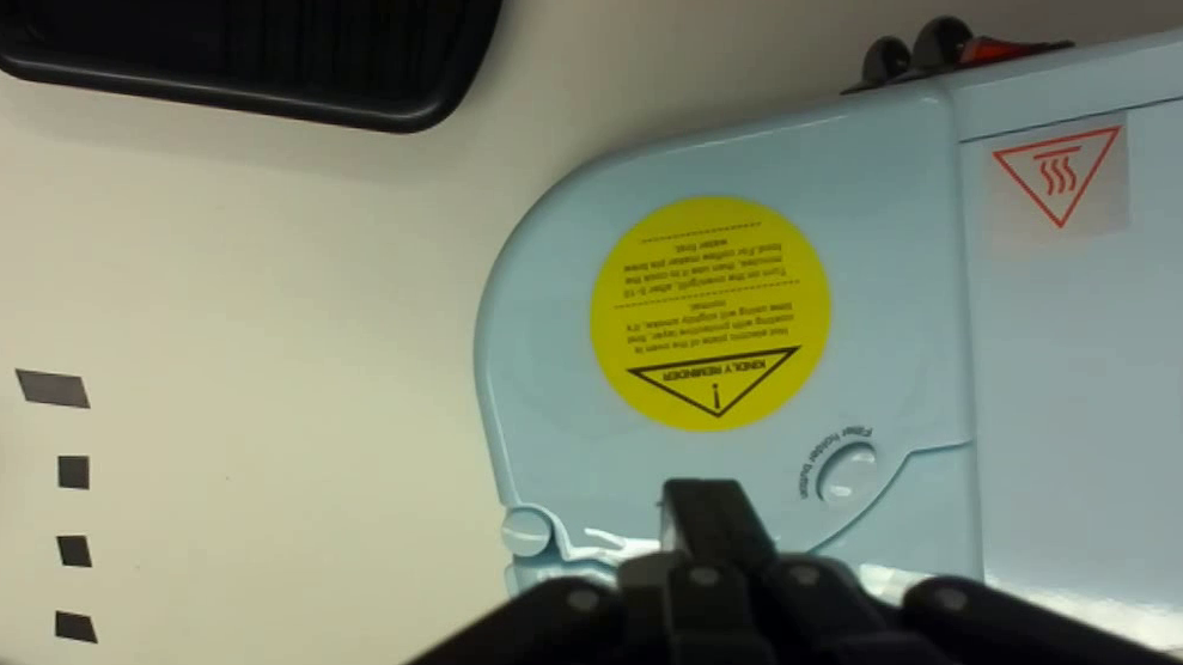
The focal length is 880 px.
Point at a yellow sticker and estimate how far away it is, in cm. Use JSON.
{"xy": [709, 300], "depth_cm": 23.7}
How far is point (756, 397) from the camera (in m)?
0.24
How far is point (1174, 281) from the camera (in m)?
0.23
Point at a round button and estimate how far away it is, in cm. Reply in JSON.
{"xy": [848, 474], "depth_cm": 24.8}
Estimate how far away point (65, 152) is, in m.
0.45
